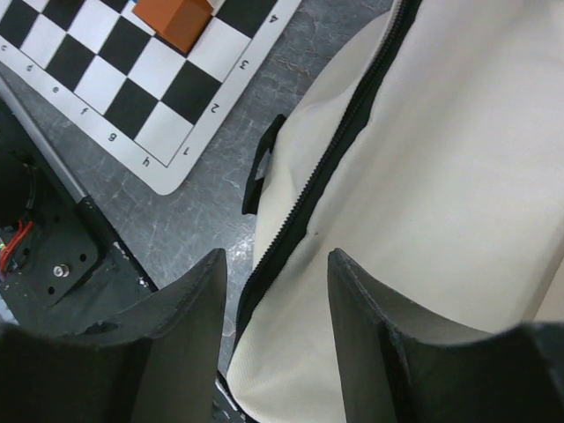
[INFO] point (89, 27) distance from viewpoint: 30.9 cm
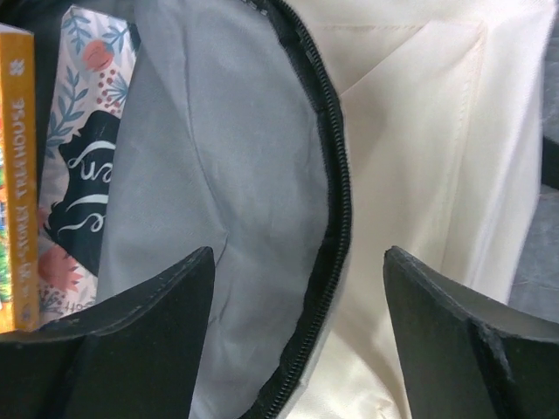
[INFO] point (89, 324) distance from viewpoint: 7.7 cm
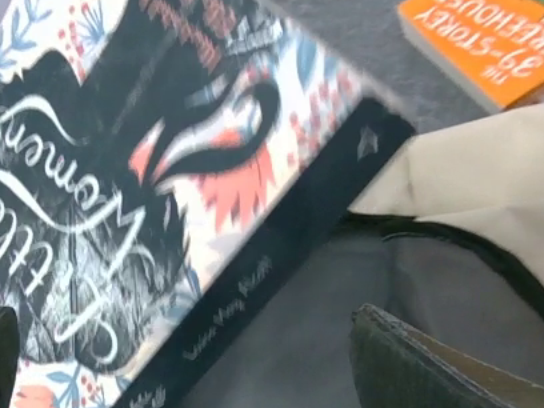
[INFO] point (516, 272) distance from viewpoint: 26.9 cm
